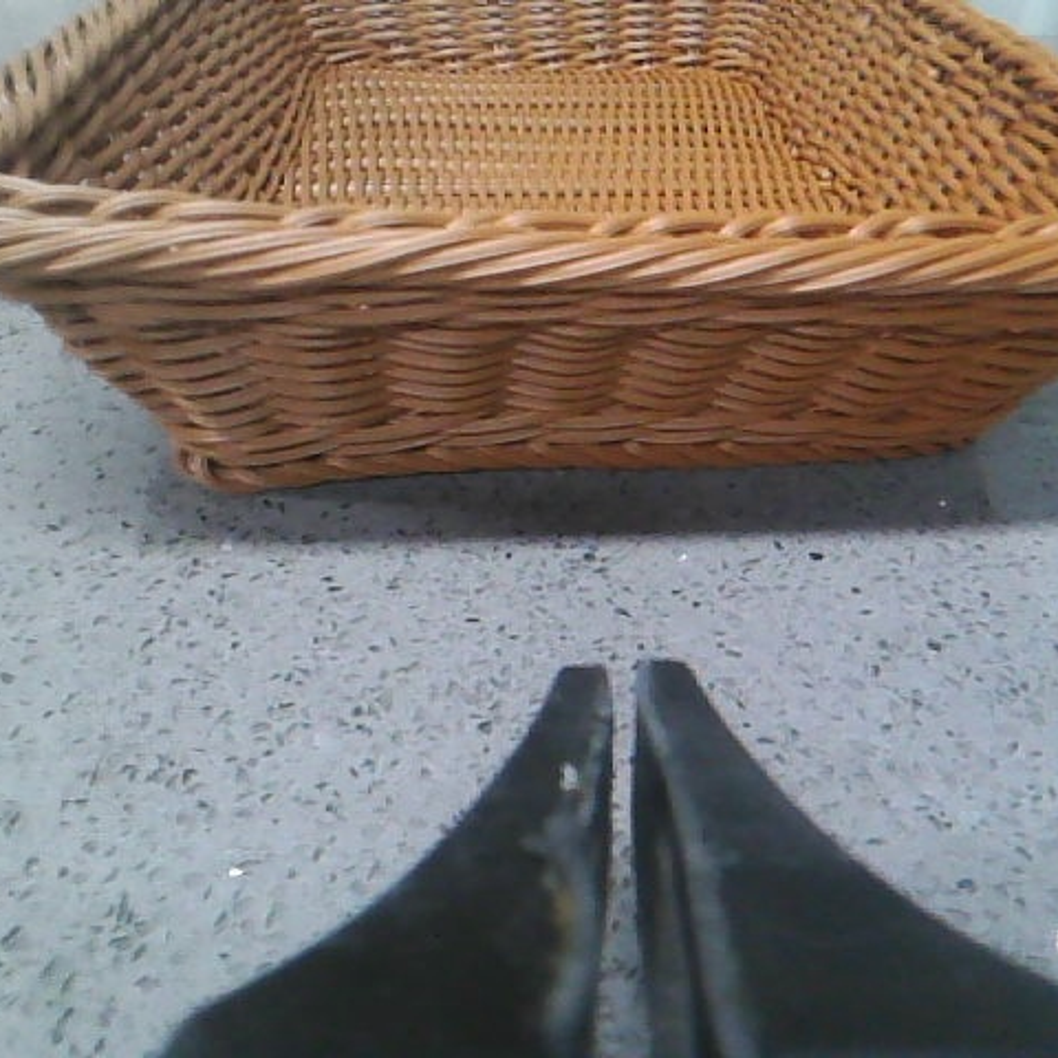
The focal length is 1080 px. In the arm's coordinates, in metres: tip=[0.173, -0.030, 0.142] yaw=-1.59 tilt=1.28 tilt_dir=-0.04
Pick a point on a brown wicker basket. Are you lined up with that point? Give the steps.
Brown wicker basket: pixel (576, 364)
Spot straight below the gripper: (587, 979)
Gap right in the image ~ -0.007 m
Gap up in the image ~ 0.093 m
Image right, in the arm's axes = (cos(yaw), sin(yaw)) = (cos(-1.59), sin(-1.59)) = (-0.019, -1.000)
Image up, in the arm's axes = (-sin(yaw), cos(yaw)) = (1.000, -0.019)
Move = gap right * image right + gap up * image up = -0.007 * (-0.019, -1.000) + 0.093 * (1.000, -0.019) = (0.093, 0.005) m
Target = tip + move = (0.173, -0.030) + (0.093, 0.005) = (0.266, -0.025) m
Length of the move = sqrt(0.093**2 + 0.005**2) = 0.093 m
Lined up (within 0.02 m)? 0.093 >= 0.02, so no
